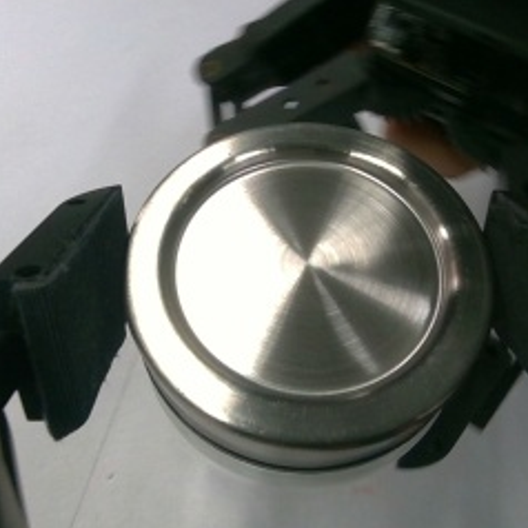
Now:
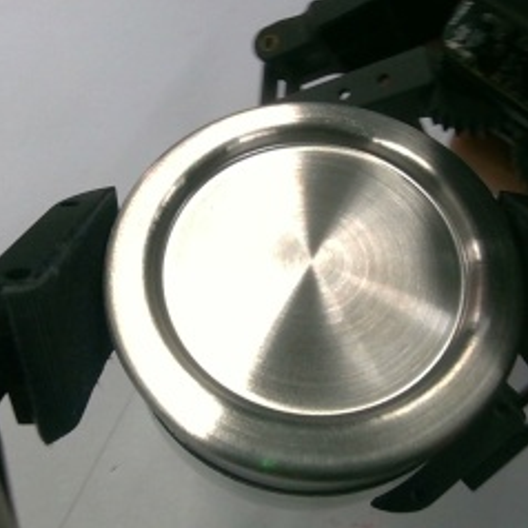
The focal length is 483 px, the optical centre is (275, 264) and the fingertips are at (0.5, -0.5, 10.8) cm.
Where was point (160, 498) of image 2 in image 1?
[163, 497]
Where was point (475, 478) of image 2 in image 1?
[480, 419]
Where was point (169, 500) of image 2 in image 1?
[173, 498]
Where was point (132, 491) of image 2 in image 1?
[133, 495]
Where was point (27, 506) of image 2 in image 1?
[33, 514]
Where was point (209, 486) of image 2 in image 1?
[219, 477]
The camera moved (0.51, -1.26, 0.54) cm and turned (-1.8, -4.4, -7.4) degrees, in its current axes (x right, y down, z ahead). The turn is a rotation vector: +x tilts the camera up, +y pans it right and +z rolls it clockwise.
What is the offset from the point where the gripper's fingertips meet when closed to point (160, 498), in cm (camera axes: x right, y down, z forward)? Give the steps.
In image 1: (163, 497)
Lens distortion: small
Without the rotation = (163, 497) rotated by (1.8, 4.4, 7.4) degrees = (176, 461)
Shift in y = 461 - 498 = -37 px
Pixels from centre = 461 - 264 = 197 px
Depth = (focal length × move down - pixels from centre × move ahead) / shift = (483 × (-1.26) - 197 × 0.54) / (-37) = (-608.58 - 106.38) / (-37) = -714.96 / (-37) = 19.3 cm
Right of the camera = (x - centre x) × depth / focal length = (160 - 275) × 19.3 / 483 = -4.6 cm
Down from the camera = (y - centre y) × depth / focal length = (498 - 264) × 19.3 / 483 = 9.4 cm
From the fingertips = (right, down, depth) - fingertips = (-4.6, 9.4, 19.3) - (0.5, -0.5, 10.8) = (-5.1, 9.9, 8.5) cm
Between the fingers? no
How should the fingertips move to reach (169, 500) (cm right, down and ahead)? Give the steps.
In image 1: (173, 498)
Lens distortion: small
Without the rotation = (173, 498) rotated by (1.8, 4.4, 7.4) degrees = (185, 464)
Shift in y = 464 - 500 = -36 px
Pixels from centre = 464 - 264 = 200 px
Depth = (focal length × move down - pixels from centre × move ahead) / shift = (483 × (-1.26) - 200 × 0.54) / (-36) = (-608.58 - 108) / (-36) = -716.58 / (-36) = 19.9 cm
Right of the camera = (x - centre x) × depth / focal length = (169 - 275) × 19.9 / 483 = -4.4 cm
Down from the camera = (y - centre y) × depth / focal length = (500 - 264) × 19.9 / 483 = 9.7 cm
From the fingertips = (right, down, depth) - fingertips = (-4.4, 9.7, 19.9) - (0.5, -0.5, 10.8) = (-4.9, 10.2, 9.1) cm
Between the fingers? no
